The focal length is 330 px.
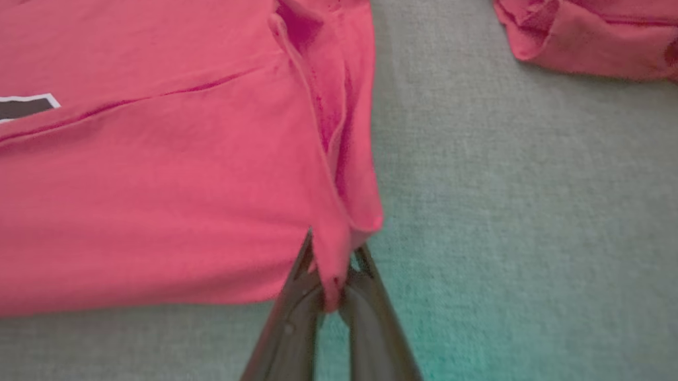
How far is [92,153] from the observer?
12.9cm

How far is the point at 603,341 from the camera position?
10.7cm

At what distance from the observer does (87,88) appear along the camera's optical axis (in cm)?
14.3

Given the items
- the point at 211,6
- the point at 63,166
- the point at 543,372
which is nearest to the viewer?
the point at 543,372

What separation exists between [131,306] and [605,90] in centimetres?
21.7

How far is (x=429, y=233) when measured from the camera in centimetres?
12.0

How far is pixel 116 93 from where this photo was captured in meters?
0.141

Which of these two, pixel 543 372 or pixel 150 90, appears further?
pixel 150 90

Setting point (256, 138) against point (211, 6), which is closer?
point (256, 138)

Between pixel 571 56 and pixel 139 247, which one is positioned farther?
pixel 571 56

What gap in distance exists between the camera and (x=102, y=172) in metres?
0.125

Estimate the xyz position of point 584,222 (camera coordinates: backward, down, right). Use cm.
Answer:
(-12.3, 1.2, 9.3)

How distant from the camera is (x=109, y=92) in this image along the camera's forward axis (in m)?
0.142

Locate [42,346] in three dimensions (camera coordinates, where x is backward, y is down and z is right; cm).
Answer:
(-10.4, 5.4, -10.3)

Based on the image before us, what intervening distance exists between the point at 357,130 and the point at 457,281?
0.064m

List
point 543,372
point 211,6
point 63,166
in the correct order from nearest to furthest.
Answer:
point 543,372 → point 63,166 → point 211,6

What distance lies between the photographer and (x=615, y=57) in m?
0.137

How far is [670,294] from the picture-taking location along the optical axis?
0.372 feet

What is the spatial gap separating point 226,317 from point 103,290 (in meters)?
0.043

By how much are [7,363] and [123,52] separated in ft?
0.446

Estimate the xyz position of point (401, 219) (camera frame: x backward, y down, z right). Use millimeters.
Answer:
(-122, 11, 23)

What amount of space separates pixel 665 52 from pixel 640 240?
3.38 inches

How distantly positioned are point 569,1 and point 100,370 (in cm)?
23.2
